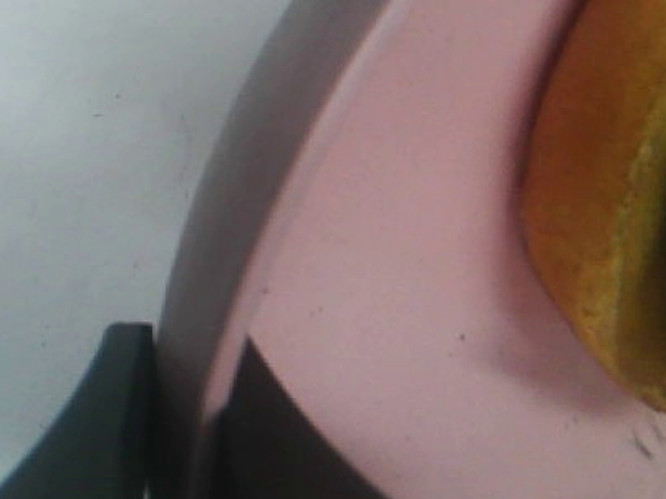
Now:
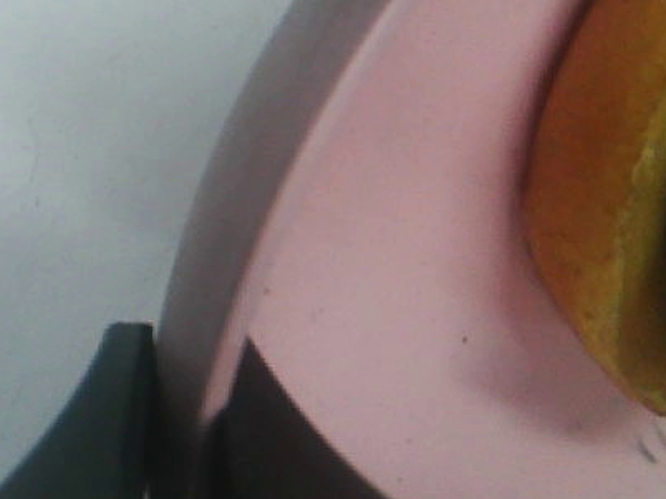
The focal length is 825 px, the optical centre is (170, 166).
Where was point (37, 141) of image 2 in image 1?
[185, 133]
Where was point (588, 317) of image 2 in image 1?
moved
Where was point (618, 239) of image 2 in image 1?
moved
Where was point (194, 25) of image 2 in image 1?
hidden
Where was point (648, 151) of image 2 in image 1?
moved
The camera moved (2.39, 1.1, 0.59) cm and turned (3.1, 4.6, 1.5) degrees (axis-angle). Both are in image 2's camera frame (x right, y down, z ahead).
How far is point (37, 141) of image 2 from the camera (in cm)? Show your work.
Same point in image 1: (185, 133)
Lens distortion: small
Corrected for the turn = (185, 133) rotated by (-3.1, -4.6, -1.5) degrees = (118, 178)
Disparity in x = 118 - 37 = 81 px
Pixels from centre = 118 - 170 = -52 px
Depth = (focal length * move right - pixels from centre * move ahead) / disparity = (825 * 2.39 - (-52) * 0.59) / 81 = (1971.75 - (-30.68)) / 81 = 2002.43 / 81 = 24.7 cm
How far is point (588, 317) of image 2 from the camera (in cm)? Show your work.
Same point in image 1: it moved, so can't triangulate
Depth ≈ 13.1 cm
